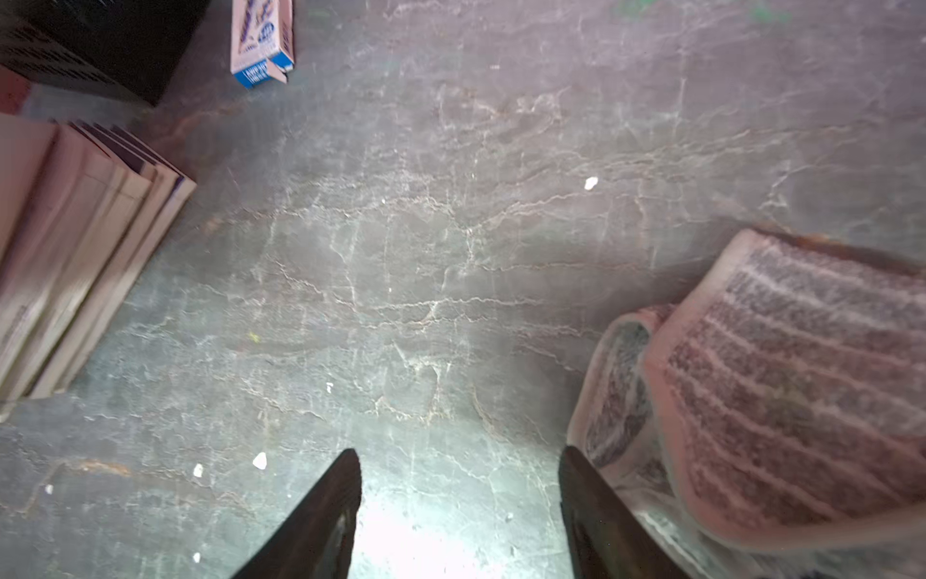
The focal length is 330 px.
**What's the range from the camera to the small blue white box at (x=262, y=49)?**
26 cm

